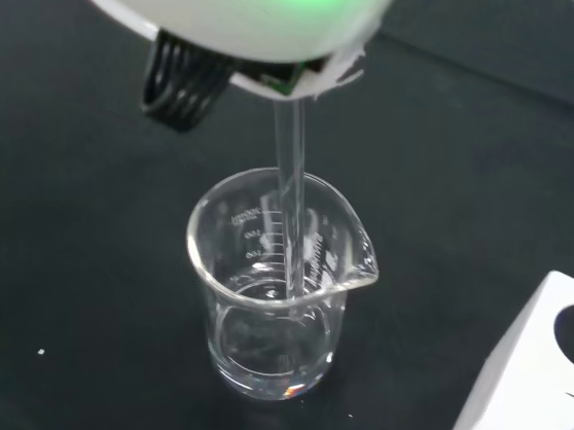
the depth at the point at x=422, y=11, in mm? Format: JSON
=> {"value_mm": 491}
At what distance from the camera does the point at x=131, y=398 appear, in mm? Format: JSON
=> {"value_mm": 301}
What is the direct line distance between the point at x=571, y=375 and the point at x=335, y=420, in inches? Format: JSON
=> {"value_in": 4.5}
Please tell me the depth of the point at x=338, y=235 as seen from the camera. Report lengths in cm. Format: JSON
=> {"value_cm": 26.4}
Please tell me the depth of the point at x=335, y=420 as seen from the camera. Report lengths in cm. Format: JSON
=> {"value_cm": 29.7}
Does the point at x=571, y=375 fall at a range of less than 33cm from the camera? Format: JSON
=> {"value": true}
